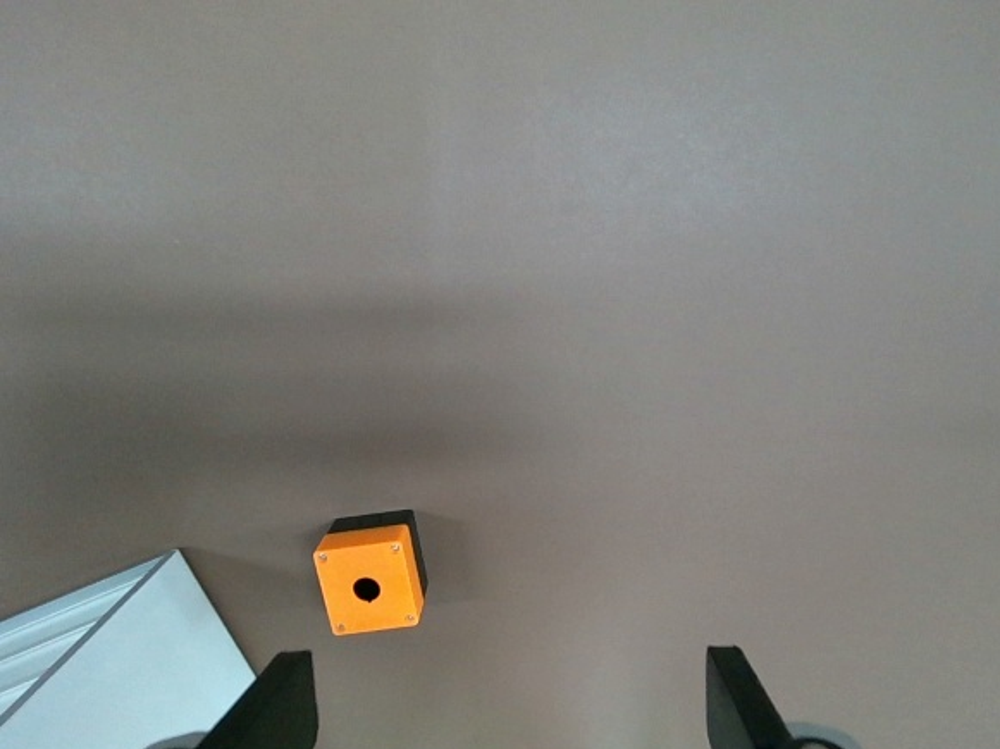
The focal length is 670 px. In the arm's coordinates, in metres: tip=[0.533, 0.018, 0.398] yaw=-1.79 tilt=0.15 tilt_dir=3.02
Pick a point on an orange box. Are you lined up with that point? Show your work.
Orange box: pixel (369, 560)
Where the gripper would land: (529, 359)
Error right in the picture ≈ -0.131 m
Error up in the picture ≈ -0.150 m
Picture right, in the arm's axes = (cos(yaw), sin(yaw)) = (cos(-1.79), sin(-1.79)) = (-0.217, -0.976)
Picture up, in the arm's axes = (-sin(yaw), cos(yaw)) = (0.976, -0.217)
Move = error right · picture right + error up · picture up = -0.131 · (-0.217, -0.976) + (-0.150) · (0.976, -0.217) = (-0.118, 0.160) m
New position = tip + move = (0.533, 0.018) + (-0.118, 0.160) = (0.415, 0.178) m
Distance to move = √((-0.118)² + 0.160²) = 0.199 m
Lined up (within 0.02 m)? 0.199 ≥ 0.02, so no
